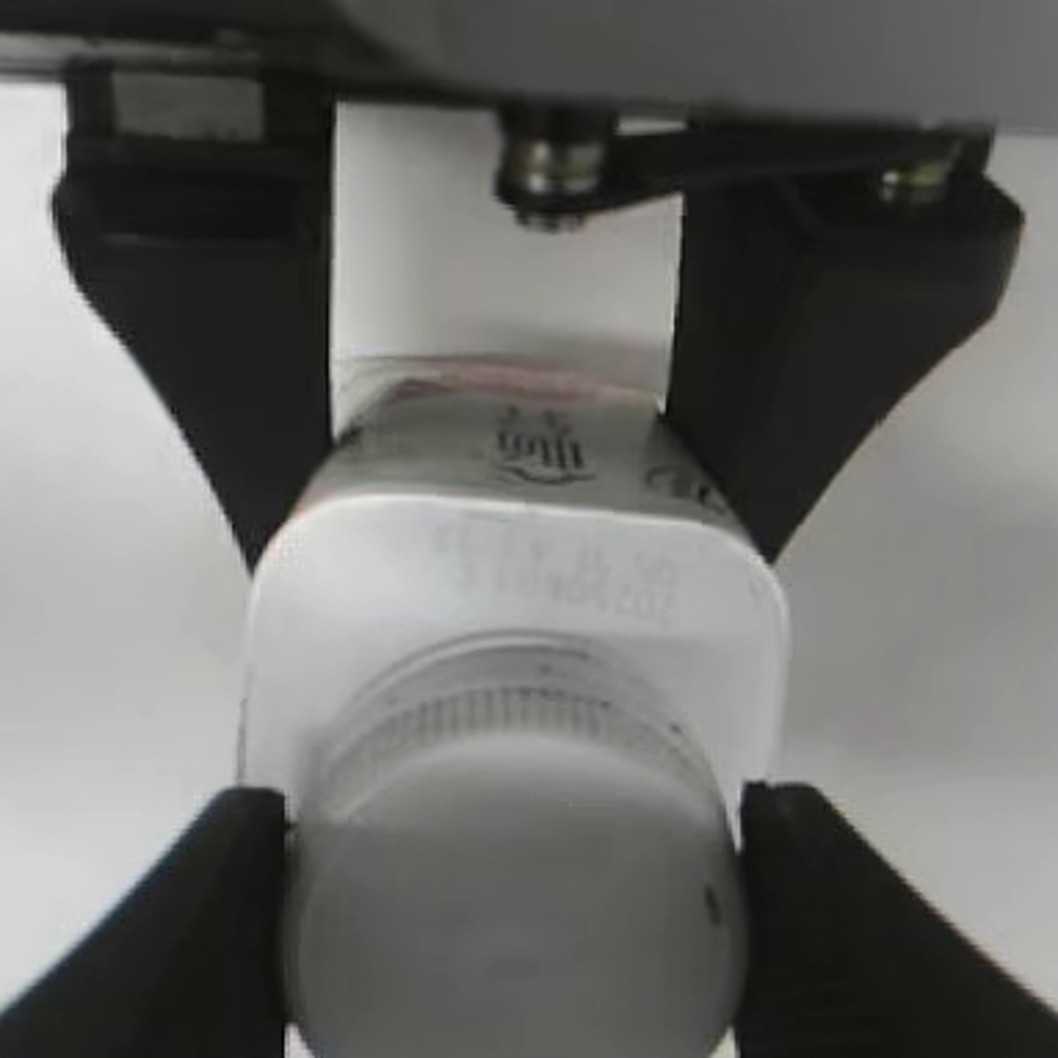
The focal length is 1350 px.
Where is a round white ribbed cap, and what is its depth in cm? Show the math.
Pixel: (515, 921)
Edges: (291, 896), (738, 896)
Size in pixels = 738 - 291 = 447 px
True size ≈ 3.6 cm
Distance = focal length · true size / size in pixels = 1350 · 3.6 / 447 = 10.9 cm
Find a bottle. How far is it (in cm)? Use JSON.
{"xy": [515, 656], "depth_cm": 12.3}
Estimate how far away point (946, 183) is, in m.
0.13
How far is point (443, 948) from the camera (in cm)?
10.9
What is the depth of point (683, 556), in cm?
13.2
